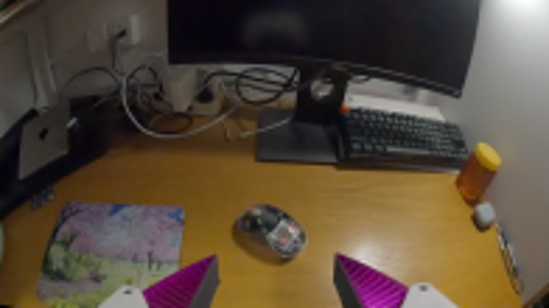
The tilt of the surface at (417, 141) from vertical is 75°.
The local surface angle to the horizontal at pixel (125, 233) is 2°.
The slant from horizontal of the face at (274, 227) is 9°.
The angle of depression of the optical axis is 40°.
